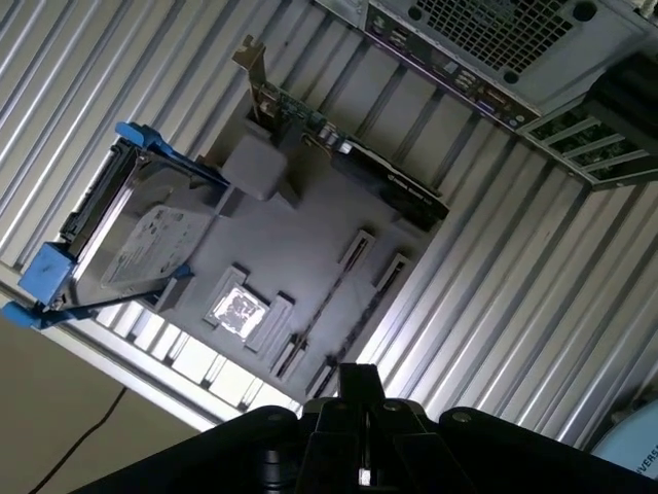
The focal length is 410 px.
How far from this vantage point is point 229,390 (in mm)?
365

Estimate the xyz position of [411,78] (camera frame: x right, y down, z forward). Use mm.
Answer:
(72, -151, 355)

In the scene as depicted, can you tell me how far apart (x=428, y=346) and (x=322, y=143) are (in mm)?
200

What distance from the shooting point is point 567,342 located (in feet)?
1.202

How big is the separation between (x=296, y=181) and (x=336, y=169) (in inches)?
1.89

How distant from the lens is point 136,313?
1.187 ft

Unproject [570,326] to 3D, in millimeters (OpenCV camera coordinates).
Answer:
(218, 68, 366)

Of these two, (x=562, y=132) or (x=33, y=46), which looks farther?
(x=33, y=46)

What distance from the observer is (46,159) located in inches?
14.03

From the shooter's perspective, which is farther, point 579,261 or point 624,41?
point 579,261

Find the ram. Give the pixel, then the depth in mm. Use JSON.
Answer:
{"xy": [324, 302], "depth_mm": 354}

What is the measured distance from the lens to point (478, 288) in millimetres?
363

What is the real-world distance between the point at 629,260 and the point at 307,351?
301mm

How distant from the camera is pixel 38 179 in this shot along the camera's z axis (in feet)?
1.172

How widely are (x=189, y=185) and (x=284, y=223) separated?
0.102m

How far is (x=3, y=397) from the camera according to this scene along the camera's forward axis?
117.9cm

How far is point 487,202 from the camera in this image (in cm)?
35.9

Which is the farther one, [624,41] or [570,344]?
[570,344]
